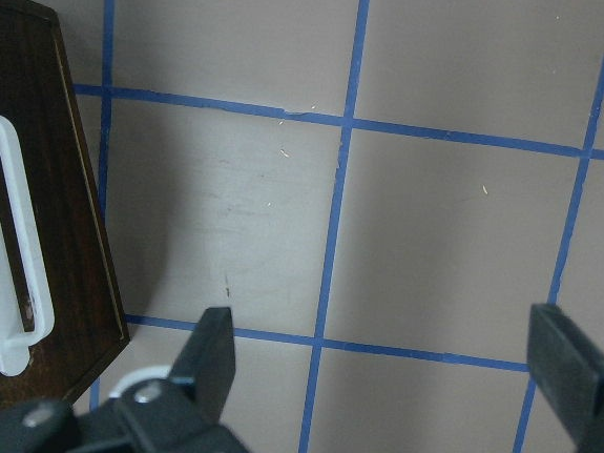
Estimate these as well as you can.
Which way is the white handle at pixel (x=15, y=342), left or right of the gripper jaws?
Should be left.

How far away along the pointing direction is the white handle at pixel (x=15, y=342) from the gripper fingertips?
The white handle at pixel (x=15, y=342): 164 mm.

